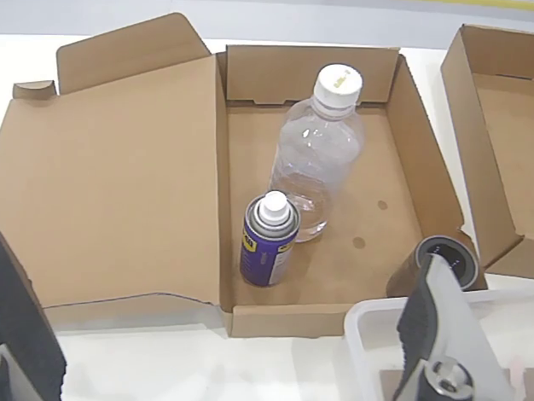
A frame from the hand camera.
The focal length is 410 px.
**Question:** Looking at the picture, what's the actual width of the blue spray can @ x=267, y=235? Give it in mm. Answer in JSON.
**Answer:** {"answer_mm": 41}

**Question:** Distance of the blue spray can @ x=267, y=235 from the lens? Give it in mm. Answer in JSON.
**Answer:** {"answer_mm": 316}

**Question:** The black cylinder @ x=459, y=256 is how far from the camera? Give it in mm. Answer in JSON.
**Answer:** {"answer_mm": 336}

